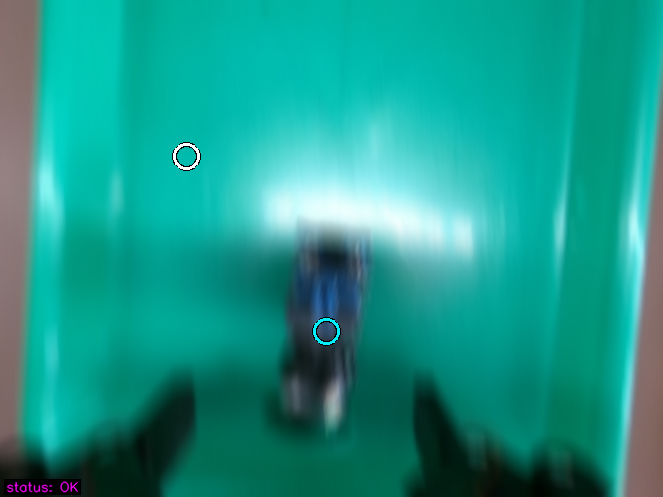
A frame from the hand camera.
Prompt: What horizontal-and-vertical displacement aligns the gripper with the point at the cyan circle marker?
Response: Needs 0.8 centimeters right and 2.9 centimeters up to point at the point at the cyan circle marker.

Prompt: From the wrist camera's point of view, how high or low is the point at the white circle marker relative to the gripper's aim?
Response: 10.0 centimeters up in the wrist view.

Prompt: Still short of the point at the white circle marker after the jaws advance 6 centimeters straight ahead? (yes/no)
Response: No.

